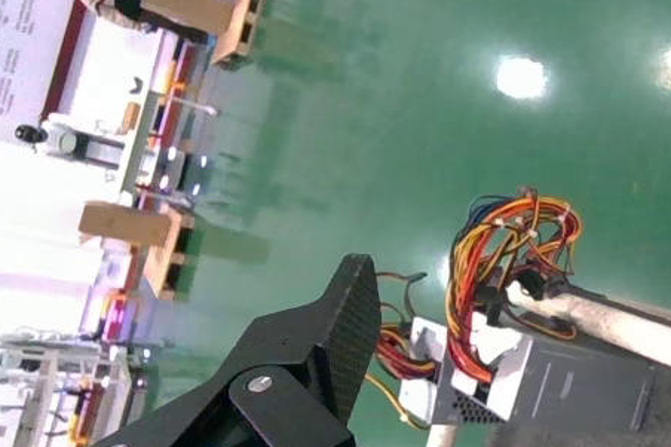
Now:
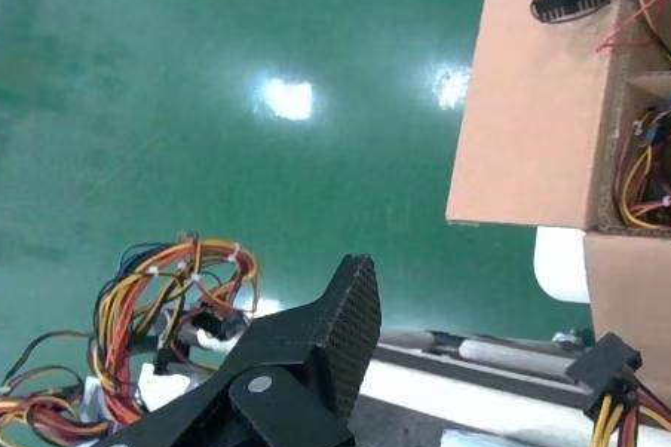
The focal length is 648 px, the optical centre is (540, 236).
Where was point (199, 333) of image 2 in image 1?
[513, 290]
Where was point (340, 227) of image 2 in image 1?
[578, 203]
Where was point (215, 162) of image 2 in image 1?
[465, 133]
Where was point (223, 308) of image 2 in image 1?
[548, 266]
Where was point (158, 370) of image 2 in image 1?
[490, 321]
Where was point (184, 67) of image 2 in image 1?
[443, 44]
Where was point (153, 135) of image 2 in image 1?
[412, 107]
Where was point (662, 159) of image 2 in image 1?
out of view
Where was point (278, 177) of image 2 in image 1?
[521, 150]
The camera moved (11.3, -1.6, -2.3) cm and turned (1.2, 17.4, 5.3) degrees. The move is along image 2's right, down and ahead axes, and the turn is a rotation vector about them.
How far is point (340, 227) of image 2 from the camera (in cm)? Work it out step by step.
Match in image 1: (578, 203)
Lens distortion: small
With the camera's turn undone = (578, 203) rotated by (-1.2, -17.4, -5.3) degrees = (376, 222)
Shift in x = 376 - 340 = 36 px
Pixels from centre = 376 - 540 = -164 px
Depth = (focal length * move right - pixels from centre * move ahead) / shift = (648 * 11.3 - (-164) * (-2.3)) / 36 = (7322.4 - 377.2) / 36 = 6945.2 / 36 = 192.9 cm
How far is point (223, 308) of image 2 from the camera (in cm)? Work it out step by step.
Match in image 1: (548, 266)
Lens distortion: small
With the camera's turn undone = (548, 266) rotated by (-1.2, -17.4, -5.3) degrees = (349, 290)
Shift in x = 349 - 223 = 126 px
Pixels from centre = 349 - 540 = -191 px
Depth = (focal length * move right - pixels from centre * move ahead) / shift = (648 * 11.3 - (-191) * (-2.3)) / 126 = (7322.4 - 439.3) / 126 = 6883.1 / 126 = 54.6 cm
